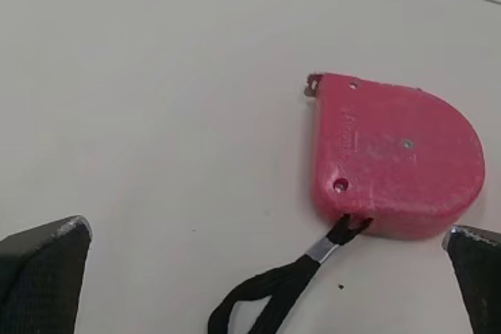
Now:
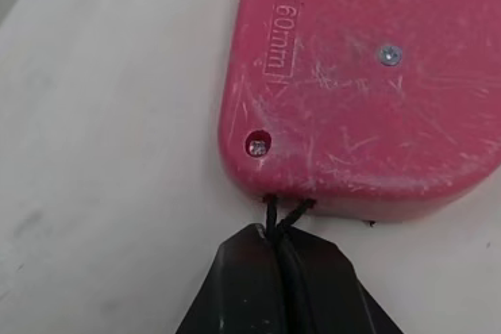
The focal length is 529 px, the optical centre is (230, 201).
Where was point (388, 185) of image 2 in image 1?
moved
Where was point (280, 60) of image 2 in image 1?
moved
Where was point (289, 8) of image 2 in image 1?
moved
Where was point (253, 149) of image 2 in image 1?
moved
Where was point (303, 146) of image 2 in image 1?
moved
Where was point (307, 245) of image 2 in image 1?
on the gripper
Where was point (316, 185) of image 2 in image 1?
moved
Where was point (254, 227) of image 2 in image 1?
on the gripper
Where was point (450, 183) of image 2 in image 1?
moved
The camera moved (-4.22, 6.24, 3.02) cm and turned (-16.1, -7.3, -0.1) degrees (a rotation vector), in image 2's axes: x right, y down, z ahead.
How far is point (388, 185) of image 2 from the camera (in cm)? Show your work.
Match in image 1: it moved, so can't triangulate
Estimated depth ≈ 9.0 cm
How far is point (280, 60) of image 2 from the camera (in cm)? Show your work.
Match in image 1: it moved, so can't triangulate
Estimated depth ≈ 9.6 cm
